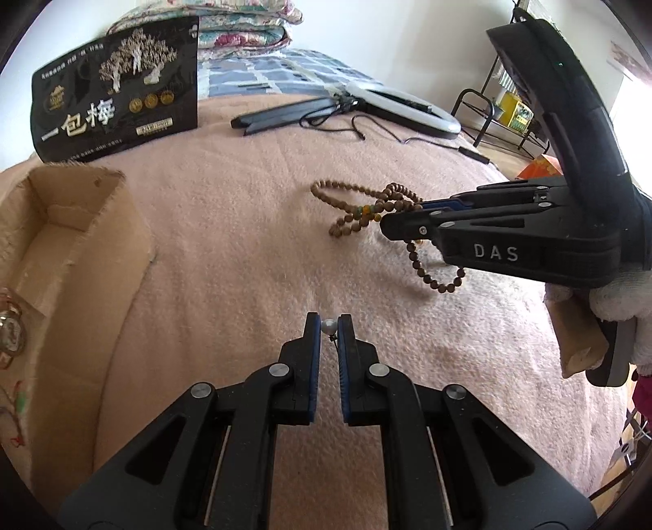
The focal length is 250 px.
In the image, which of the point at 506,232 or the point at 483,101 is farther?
the point at 483,101

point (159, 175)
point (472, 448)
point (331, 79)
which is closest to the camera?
point (472, 448)

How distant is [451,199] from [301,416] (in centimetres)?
14.6

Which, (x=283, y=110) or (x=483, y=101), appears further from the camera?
(x=483, y=101)

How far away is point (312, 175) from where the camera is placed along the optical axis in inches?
8.73

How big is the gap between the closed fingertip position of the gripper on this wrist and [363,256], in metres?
0.06

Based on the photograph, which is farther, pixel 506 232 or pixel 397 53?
pixel 397 53

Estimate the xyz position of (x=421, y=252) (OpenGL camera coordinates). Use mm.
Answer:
(73, 4, -186)

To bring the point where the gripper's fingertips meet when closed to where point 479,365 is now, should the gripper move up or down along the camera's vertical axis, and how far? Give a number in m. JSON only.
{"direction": "down", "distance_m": 0.038}

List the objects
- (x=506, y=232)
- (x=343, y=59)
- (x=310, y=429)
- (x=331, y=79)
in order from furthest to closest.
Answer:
(x=343, y=59), (x=331, y=79), (x=310, y=429), (x=506, y=232)

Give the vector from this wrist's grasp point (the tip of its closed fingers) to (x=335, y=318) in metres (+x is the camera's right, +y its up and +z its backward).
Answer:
(0.005, 0.000, -0.010)

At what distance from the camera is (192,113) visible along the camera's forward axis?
23.2 centimetres

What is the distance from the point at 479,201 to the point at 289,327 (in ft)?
0.47

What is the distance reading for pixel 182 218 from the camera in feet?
0.53

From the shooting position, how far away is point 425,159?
0.991 ft

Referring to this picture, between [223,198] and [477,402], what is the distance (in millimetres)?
200

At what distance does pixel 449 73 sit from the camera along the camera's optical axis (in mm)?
1368

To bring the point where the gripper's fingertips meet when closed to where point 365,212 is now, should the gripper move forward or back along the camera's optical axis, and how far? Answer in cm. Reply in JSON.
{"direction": "forward", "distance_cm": 3.1}

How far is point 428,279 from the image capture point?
6.38 inches

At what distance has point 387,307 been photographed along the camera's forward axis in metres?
0.15

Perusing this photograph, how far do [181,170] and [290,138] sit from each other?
12.7cm

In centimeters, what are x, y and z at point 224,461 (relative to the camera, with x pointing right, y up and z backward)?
(-2.4, -4.7, -4.0)

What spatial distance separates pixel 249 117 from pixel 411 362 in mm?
287

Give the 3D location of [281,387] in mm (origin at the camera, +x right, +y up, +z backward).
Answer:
(-14, -41, -71)

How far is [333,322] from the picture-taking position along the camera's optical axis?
12.0 centimetres

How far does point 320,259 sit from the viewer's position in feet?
0.54

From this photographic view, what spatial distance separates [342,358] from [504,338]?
0.15m
